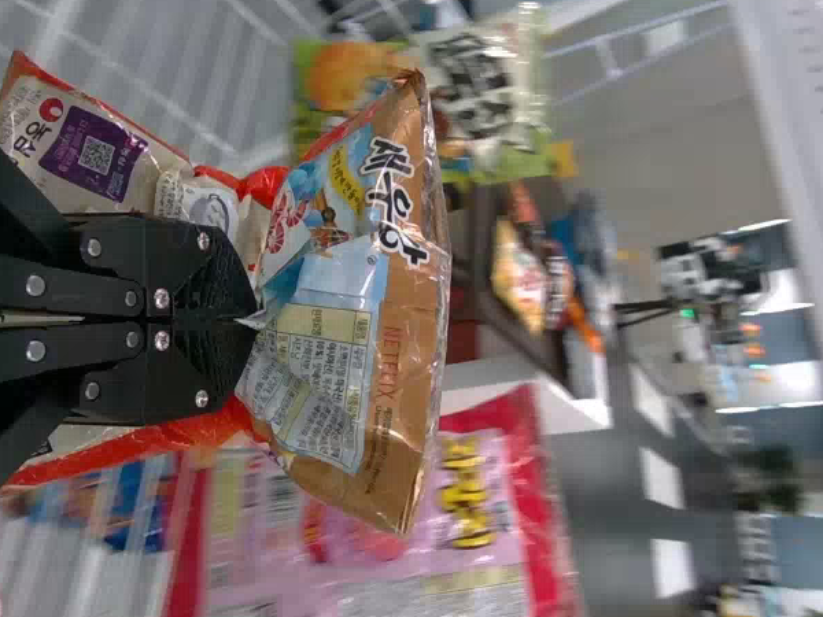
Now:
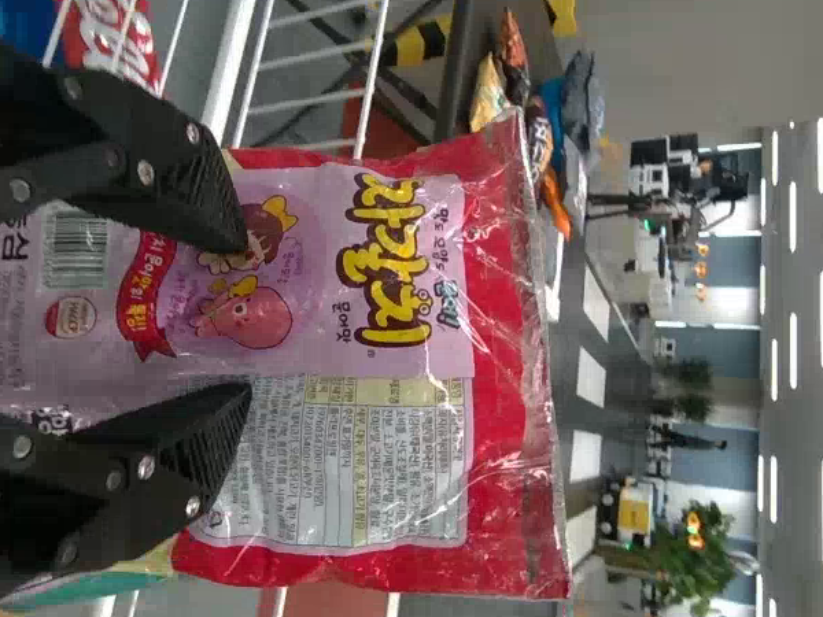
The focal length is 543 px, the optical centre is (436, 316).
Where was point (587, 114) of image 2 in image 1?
[596, 243]
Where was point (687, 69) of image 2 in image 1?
[683, 185]
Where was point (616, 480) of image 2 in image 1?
[712, 591]
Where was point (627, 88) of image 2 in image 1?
[633, 208]
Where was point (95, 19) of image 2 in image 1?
hidden
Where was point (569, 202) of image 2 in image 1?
[594, 322]
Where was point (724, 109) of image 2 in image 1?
[726, 212]
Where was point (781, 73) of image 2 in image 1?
[769, 177]
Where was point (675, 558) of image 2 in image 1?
out of view
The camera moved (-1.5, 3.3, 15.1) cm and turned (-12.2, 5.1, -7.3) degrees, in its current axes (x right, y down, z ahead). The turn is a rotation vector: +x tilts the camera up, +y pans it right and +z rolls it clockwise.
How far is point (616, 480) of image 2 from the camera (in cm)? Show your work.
Match in image 1: (712, 591)
Lens distortion: small
Corrected for the turn = (712, 591) rotated by (12.2, -5.1, 7.3) degrees = (609, 477)
Disparity in x = 609 - 616 = -7 px, too small to triangulate
Depth: about 689.6 cm
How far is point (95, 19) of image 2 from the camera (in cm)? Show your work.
Match in image 1: hidden, so can't triangulate
Depth: about 24.1 cm
